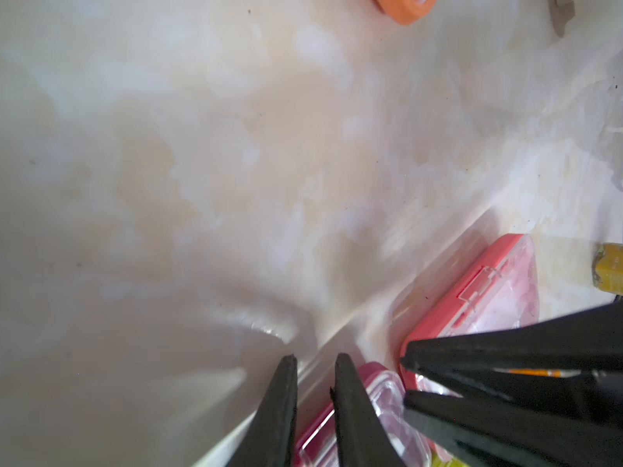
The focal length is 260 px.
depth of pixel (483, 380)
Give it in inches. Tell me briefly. 3.8 inches from the camera.
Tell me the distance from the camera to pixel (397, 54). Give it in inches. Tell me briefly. Approximately 4.4 inches.
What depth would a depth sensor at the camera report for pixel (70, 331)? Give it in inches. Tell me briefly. Looks like 2.5 inches.
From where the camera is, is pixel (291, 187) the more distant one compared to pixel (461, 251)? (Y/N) N.
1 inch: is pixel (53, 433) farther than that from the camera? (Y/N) Y.
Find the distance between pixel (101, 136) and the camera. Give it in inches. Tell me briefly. Looks like 2.5 inches.
